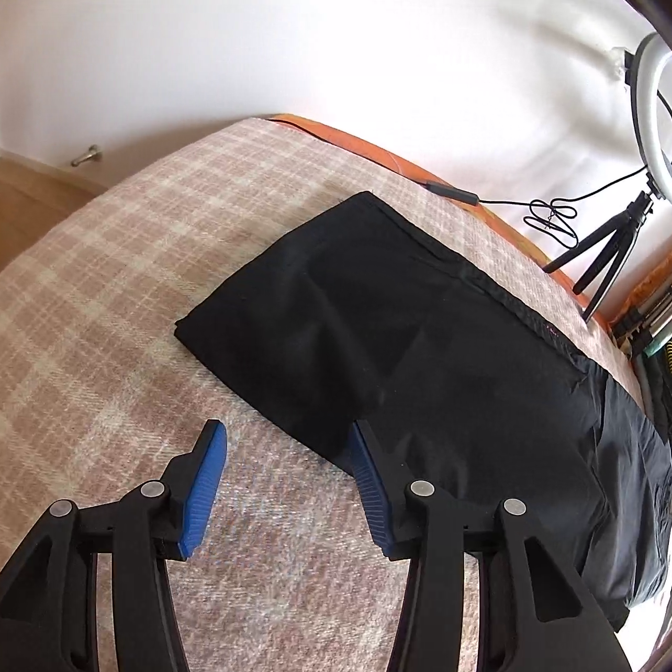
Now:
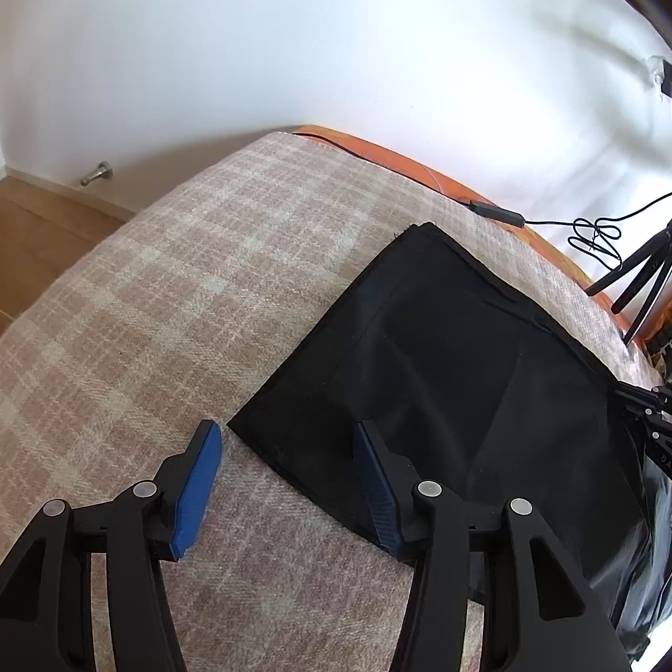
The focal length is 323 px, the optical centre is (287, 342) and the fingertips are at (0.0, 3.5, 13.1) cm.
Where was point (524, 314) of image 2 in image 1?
[451, 271]
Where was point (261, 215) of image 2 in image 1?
[227, 181]
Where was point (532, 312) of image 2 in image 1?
[463, 271]
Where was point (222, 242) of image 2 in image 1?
[190, 199]
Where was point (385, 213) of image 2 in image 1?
[337, 184]
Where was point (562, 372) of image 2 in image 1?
[498, 327]
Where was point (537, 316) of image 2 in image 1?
[469, 275]
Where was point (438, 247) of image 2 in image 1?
[372, 211]
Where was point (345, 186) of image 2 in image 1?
[304, 162]
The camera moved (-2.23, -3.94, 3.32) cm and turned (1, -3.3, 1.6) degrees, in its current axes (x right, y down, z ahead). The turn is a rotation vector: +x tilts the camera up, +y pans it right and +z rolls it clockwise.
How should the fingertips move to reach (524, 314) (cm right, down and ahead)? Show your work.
In image 1: (451, 271)
Lens distortion: too large to triangulate
Depth ≈ 19.4 cm
Right of the camera ≈ 17.8 cm
Down from the camera ≈ -2.1 cm
Offset = (right, down, depth) - fingertips = (17.8, -2.1, 19.4) - (0.0, 3.5, 13.1) = (17.8, -5.6, 6.3) cm
Between the fingers? no
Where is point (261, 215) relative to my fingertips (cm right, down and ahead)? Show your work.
In image 1: (227, 181)
Lens distortion: too large to triangulate
Depth ≈ 21.5 cm
Right of the camera ≈ -1.8 cm
Down from the camera ≈ -9.0 cm
Offset = (right, down, depth) - fingertips = (-1.8, -9.0, 21.5) - (0.0, 3.5, 13.1) = (-1.8, -12.5, 8.4) cm
Between the fingers? no
